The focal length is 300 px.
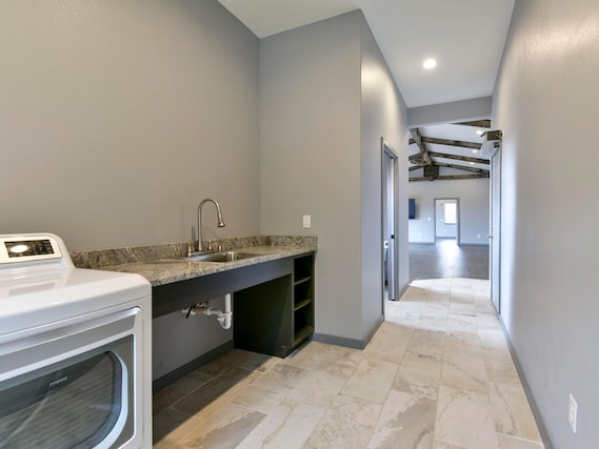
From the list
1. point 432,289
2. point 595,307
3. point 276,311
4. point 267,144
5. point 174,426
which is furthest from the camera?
point 432,289

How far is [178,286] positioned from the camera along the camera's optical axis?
1.51m

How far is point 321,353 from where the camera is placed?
102 inches

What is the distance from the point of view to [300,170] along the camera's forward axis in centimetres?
287

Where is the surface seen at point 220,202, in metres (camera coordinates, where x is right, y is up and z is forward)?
(-0.65, 0.18, 2.57)

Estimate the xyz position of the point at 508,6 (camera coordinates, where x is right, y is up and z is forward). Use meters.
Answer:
(1.79, 1.86, 2.54)

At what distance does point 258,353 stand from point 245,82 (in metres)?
2.45

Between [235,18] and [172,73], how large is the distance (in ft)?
3.35

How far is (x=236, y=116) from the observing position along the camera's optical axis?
275 centimetres

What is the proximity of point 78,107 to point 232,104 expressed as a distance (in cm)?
127

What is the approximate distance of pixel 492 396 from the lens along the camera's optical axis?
75.4 inches

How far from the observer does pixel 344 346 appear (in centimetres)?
271

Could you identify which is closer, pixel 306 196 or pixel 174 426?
pixel 174 426

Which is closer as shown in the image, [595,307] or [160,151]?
[595,307]

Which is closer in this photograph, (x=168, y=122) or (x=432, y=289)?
(x=168, y=122)

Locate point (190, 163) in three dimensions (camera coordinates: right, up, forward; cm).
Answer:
(-80, 45, 228)

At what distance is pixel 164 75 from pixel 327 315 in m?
2.30

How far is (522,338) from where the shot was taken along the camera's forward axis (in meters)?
2.14

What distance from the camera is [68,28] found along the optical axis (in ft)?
5.30

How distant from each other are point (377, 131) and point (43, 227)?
111 inches

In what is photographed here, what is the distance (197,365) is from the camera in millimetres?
2360

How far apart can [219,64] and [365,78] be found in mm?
1295

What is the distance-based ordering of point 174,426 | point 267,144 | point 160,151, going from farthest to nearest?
point 267,144
point 160,151
point 174,426
